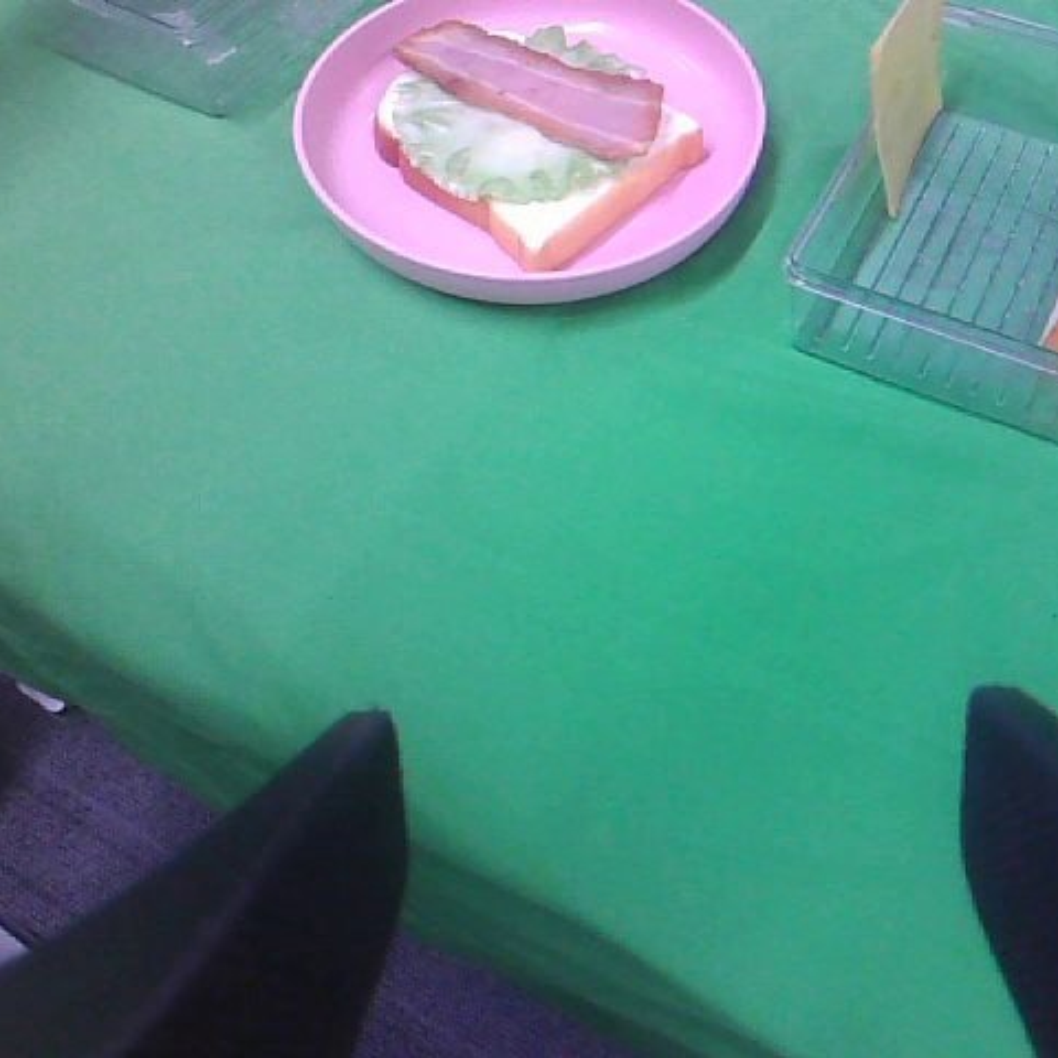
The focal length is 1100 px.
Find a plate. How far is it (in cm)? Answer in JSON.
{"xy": [691, 54], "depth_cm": 53.2}
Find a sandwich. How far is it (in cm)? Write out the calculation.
Position in the image: (538, 137)
Endpoints: (404, 41), (636, 209)
Size in pixels = sqrt((636 - 404)**2 + (209 - 41)**2) = 286 px
Actual size ~ 13.5 cm
Distance from the camera = focal length * actual size / size in pixels = 1100 * 13.5 / 286 = 51.9 cm
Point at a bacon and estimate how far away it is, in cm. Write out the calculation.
Position in the image: (596, 111)
Endpoints: (398, 48), (657, 129)
Size in pixels = sqrt((657 - 398)**2 + (129 - 48)**2) = 271 px
Actual size ~ 12.9 cm
Distance from the camera = focal length * actual size / size in pixels = 1100 * 12.9 / 271 = 52.4 cm
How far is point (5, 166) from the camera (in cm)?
50.6
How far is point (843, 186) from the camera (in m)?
0.452
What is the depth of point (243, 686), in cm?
37.6
